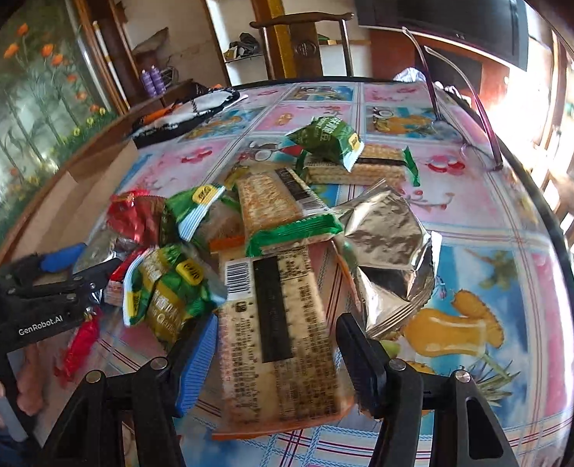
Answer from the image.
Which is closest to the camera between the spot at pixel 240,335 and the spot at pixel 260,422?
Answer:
The spot at pixel 260,422
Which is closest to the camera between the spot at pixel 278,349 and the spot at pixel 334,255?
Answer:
The spot at pixel 278,349
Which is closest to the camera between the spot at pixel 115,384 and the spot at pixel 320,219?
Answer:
The spot at pixel 115,384
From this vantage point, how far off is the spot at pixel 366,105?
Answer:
34.2 cm
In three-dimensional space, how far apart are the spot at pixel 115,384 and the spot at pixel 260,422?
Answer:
5.8 cm
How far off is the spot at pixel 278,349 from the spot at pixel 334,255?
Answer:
7.8 cm
